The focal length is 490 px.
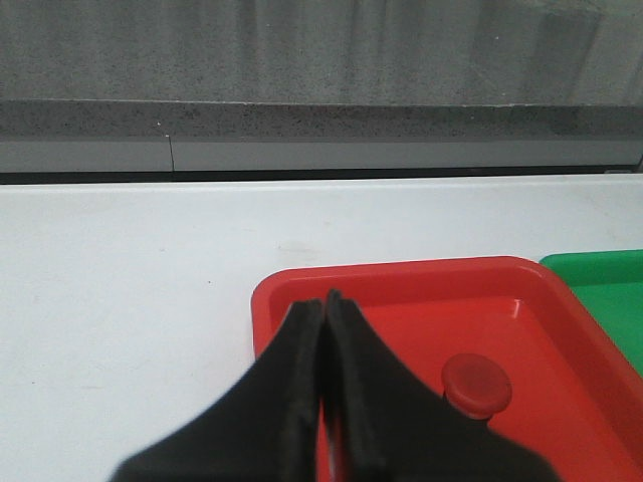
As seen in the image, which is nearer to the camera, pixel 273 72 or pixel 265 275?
pixel 265 275

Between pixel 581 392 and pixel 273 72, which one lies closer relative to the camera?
pixel 581 392

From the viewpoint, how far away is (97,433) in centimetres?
31.5

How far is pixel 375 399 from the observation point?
7.5 cm

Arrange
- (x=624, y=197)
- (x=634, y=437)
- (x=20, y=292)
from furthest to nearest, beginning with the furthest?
(x=624, y=197), (x=20, y=292), (x=634, y=437)

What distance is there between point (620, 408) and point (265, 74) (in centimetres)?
46.1

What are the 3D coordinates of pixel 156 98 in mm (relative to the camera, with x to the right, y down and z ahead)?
(-165, -119, 492)

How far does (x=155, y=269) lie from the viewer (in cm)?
43.7

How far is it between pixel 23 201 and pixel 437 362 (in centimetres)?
42.5

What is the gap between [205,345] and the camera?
0.38 meters

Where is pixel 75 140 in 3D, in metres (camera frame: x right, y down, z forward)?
(-0.249, -0.080, 0.502)

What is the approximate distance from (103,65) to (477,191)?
449 millimetres

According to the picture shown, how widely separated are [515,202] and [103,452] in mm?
475

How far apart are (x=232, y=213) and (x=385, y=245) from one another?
0.16 meters

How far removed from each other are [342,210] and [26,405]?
1.072ft

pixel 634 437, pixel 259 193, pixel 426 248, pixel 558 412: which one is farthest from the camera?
pixel 259 193

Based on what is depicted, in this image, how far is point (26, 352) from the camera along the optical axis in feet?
1.17

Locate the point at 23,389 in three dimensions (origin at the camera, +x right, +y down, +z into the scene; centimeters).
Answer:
(-20.1, 11.5, 33.5)

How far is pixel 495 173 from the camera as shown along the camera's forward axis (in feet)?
2.05

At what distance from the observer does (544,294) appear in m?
0.42

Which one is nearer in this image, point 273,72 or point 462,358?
point 462,358

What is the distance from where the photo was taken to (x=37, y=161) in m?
0.51

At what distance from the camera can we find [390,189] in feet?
1.88
